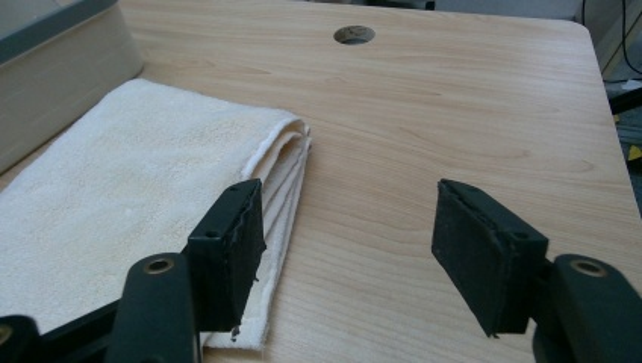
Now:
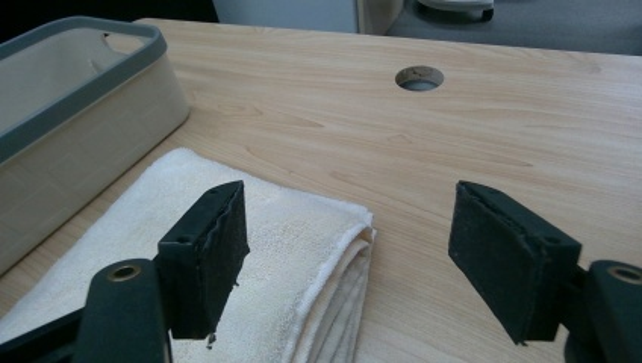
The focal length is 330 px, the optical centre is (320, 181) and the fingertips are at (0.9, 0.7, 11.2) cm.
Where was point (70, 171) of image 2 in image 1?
[26, 106]
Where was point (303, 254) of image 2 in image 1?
[247, 139]
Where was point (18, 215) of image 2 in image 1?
out of view
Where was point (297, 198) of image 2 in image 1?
[243, 106]
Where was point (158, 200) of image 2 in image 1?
[119, 114]
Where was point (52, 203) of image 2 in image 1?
[9, 135]
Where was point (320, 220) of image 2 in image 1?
[261, 114]
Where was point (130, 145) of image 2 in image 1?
[86, 89]
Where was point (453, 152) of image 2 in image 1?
[379, 87]
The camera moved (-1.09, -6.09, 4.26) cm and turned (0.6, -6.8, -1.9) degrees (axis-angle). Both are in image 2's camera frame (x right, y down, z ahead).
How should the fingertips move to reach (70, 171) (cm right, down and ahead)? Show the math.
Match in image 1: (26, 106)
Lens distortion: small
Without the rotation = (26, 106) rotated by (-0.6, 6.8, 1.9) degrees = (93, 108)
Shift in y = 108 − 171 = -63 px
Pixels from centre = 108 − 181 = -73 px
Depth = (focal length × move down − pixels from centre × move ahead) / shift = (330 × (-6.09) − (-73) × 4.26) / (-63) = (-2009.7 − (-310.98)) / (-63) = -1698.72 / (-63) = 27.0 cm
Right of the camera ≈ -20.7 cm
Down from the camera ≈ -0.8 cm
Offset = (right, down, depth) − fingertips = (-20.7, -0.8, 27.0) − (0.9, 0.7, 11.2) = (-21.6, -1.5, 15.8) cm
Between the fingers? no
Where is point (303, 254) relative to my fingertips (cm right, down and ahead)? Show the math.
Match in image 1: (247, 139)
Lens distortion: small
Without the rotation = (247, 139) rotated by (-0.6, 6.8, 1.9) degrees = (289, 142)
Shift in y = 142 − 254 = -112 px
Pixels from centre = 142 − 181 = -39 px
Depth = (focal length × move down − pixels from centre × move ahead) / shift = (330 × (-6.09) − (-39) × 4.26) / (-112) = (-2009.7 − (-166.14)) / (-112) = -1843.56 / (-112) = 16.5 cm
Right of the camera = (x − centre x) × depth / focal length = (303 − 320) × 16.5 / 330 = -0.8 cm
Down from the camera = (y − centre y) × depth / focal length = (254 − 181) × 16.5 / 330 = 3.6 cm
Offset = (right, down, depth) − fingertips = (-0.8, 3.6, 16.5) − (0.9, 0.7, 11.2) = (-1.7, 2.9, 5.3) cm
Between the fingers? no
